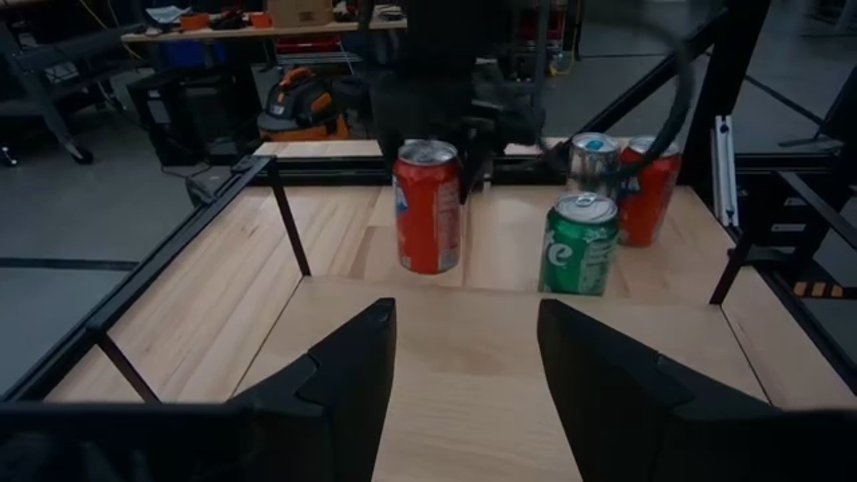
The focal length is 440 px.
The silver-topped can at (593,155): nearer than 200mm to the end effector's fingertips?
=> no
Am I closer to the green can at (581,226) or to the red can at (426,166)?
=> red can
